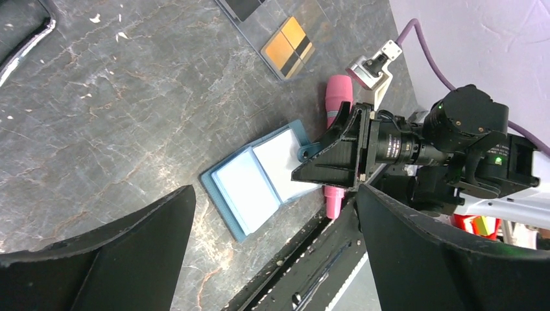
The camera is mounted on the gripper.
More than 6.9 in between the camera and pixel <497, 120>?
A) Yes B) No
A
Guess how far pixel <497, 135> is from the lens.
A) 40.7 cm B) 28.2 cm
B
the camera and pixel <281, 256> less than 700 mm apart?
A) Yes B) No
A
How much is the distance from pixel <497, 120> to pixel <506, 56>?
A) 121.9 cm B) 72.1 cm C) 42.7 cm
C
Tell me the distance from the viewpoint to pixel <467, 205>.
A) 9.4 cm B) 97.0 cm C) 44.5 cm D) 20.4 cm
C
